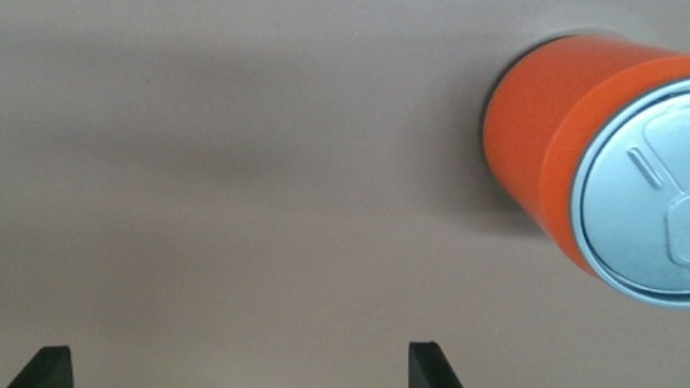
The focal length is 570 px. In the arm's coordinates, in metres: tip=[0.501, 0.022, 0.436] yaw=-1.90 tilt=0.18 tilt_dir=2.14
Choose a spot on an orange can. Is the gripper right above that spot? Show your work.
Orange can: at (615, 137)
Going straight down, the gripper lands at: (312, 92)
Gap right in the image: about 0.210 m
Gap up in the image: about 0.005 m (measured parallel to the ground, though from here the point appears below the landing spot)
Image right, in the arm's axes = (cos(yaw), sin(yaw)) = (cos(-1.90), sin(-1.90)) = (-0.323, -0.946)
Image up, in the arm's axes = (-sin(yaw), cos(yaw)) = (0.946, -0.323)
Move = gap right * image right + gap up * image up = 0.210 * (-0.323, -0.946) + 0.005 * (0.946, -0.323) = (-0.063, -0.200) m
Target = tip + move = (0.501, 0.022) + (-0.063, -0.200) = (0.438, -0.178) m
Length of the move = sqrt((-0.063)^2 + (-0.200)^2) = 0.210 m
Lined up (within 0.02 m)? 0.210 >= 0.02, so no
